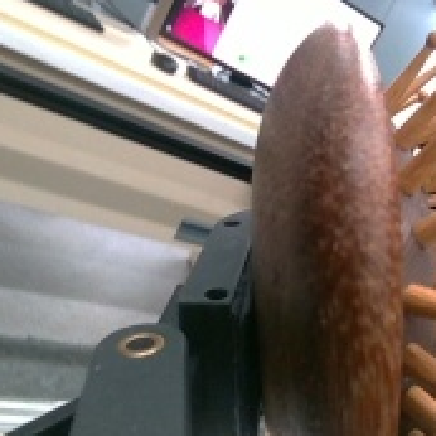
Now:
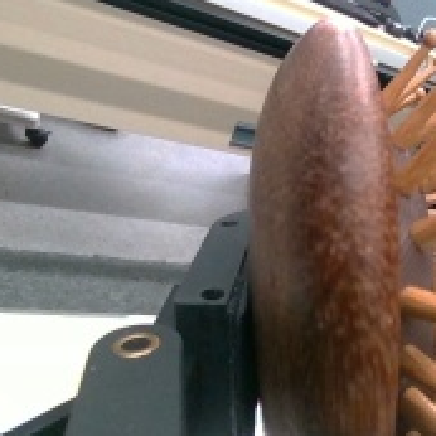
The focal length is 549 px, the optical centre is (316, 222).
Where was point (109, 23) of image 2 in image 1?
[74, 124]
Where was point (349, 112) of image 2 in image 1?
moved
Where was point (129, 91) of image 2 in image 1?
[84, 185]
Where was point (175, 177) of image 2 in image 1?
[114, 259]
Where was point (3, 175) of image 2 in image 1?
out of view
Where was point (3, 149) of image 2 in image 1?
out of view
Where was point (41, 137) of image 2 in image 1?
out of view
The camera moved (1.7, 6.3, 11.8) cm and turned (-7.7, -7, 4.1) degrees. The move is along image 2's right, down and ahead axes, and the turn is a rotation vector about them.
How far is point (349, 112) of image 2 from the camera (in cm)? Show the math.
Match in image 1: it moved, so can't triangulate
Depth by eye ~ 7.2 cm
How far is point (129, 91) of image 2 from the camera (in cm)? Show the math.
Match in image 1: (84, 185)
Lens distortion: small
Corrected for the turn = (84, 185) rotated by (7.7, 7, -4.1) degrees = (152, 127)
Disparity in y = 127 - 91 = 36 px
Pixels from centre = 127 - 222 = -95 px
Depth = (focal length * move down - pixels from centre * move ahead) / disparity = (549 * 6.3 - (-95) * 11.8) / 36 = (3458.7 - (-1121)) / 36 = 4579.7 / 36 = 127.2 cm
